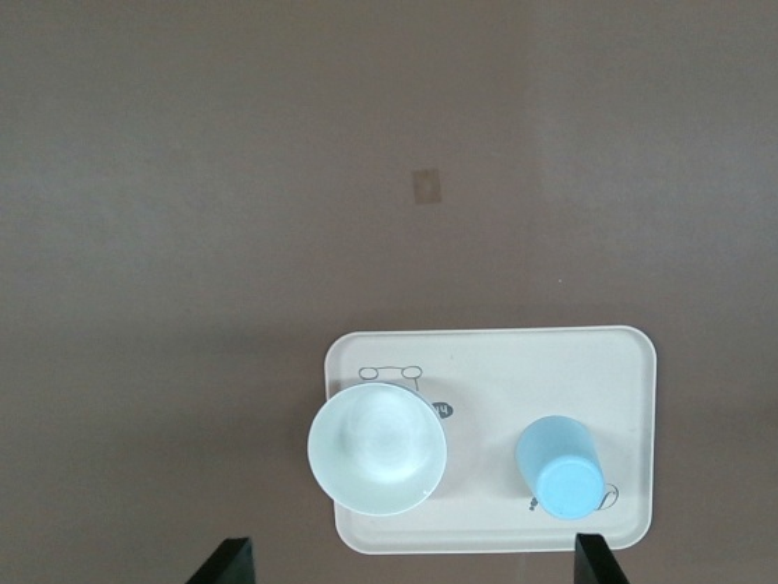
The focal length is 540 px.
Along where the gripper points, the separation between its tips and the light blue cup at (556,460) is 0.266 m.
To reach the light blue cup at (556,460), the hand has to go right.
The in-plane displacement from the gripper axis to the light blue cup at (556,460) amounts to 0.094 m right and 0.057 m down.
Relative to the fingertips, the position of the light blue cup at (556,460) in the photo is higher.
